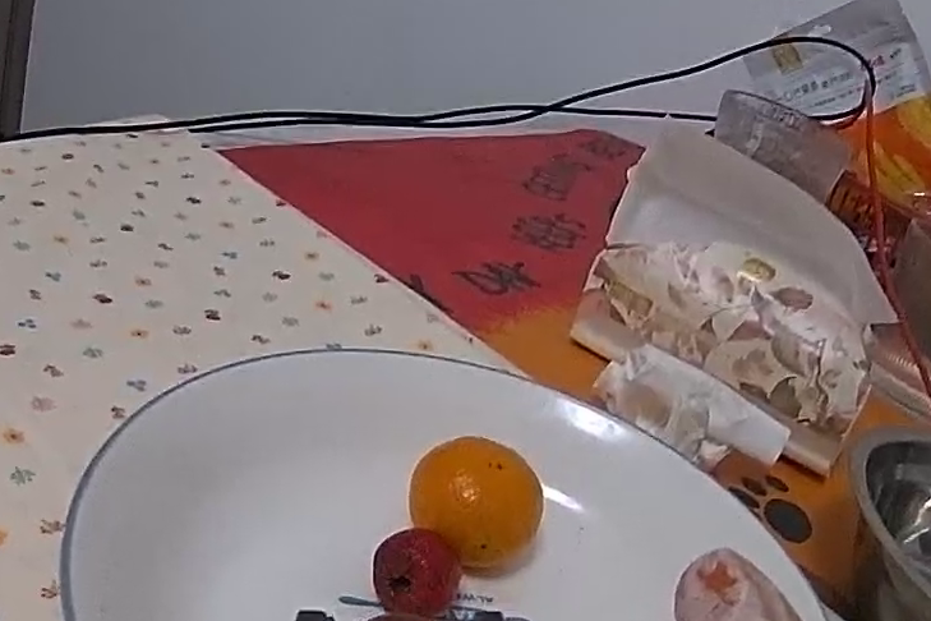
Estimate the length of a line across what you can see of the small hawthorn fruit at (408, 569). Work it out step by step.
Actual span ~ 2.4 cm
Opposite edges: (373, 564), (461, 579)
Span in the image = sqrt((461 - 373)**2 + (579 - 564)**2) = 89 px
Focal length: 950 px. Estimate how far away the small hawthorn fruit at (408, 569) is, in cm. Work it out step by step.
Distance = focal length * actual span / span in the image = 950 * 2.4 / 89 = 25.6 cm
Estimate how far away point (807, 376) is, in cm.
38.8
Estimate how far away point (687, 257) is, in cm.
41.2
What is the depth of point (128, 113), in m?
1.432
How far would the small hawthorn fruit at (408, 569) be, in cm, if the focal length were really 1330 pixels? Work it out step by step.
Distance = focal length * actual span / span in the image = 1330 * 2.4 / 89 = 35.9 cm
